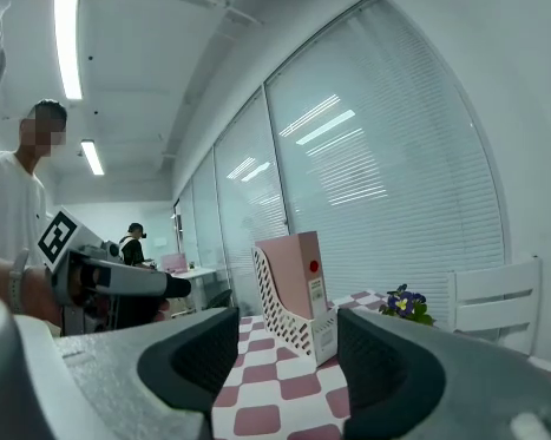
Query: Work out how far the spot at pixel column 369, row 268 is from the camera's viewpoint.
(A) 123.4 cm (B) 77.3 cm (C) 197.0 cm
Result: B
Query: is the camera less than 100 cm away from the spot at pixel column 248, row 191
(A) No (B) Yes
Result: A
Query: What's the z-distance of the spot at pixel column 421, row 269 from the camera?
(A) 87.4 cm (B) 39.6 cm (C) 26.7 cm (D) 58.8 cm
Result: D
Query: Does the spot at pixel column 384, row 146 or the spot at pixel column 144, row 188 sit farther from the camera?
(A) the spot at pixel column 144, row 188 (B) the spot at pixel column 384, row 146
Result: A
Query: Which is closer to where the photo was taken from, the spot at pixel column 366, row 140 or the spot at pixel column 270, row 133?
(A) the spot at pixel column 366, row 140 (B) the spot at pixel column 270, row 133
Result: A
Query: How much distance lies between the spot at pixel column 366, row 140 and the spot at pixel column 384, row 146, point to point?
(A) 5.4 cm (B) 9.7 cm
Result: B
